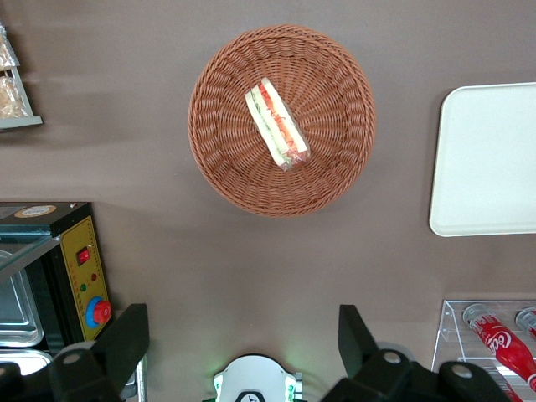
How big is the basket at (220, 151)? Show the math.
Real size ≈ 29.1 cm
Edges: (281, 25), (281, 216)
Apparent size = 216 - 25 = 191 px
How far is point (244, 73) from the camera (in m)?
0.523
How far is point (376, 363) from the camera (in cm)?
10.2
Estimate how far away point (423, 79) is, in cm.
52.6
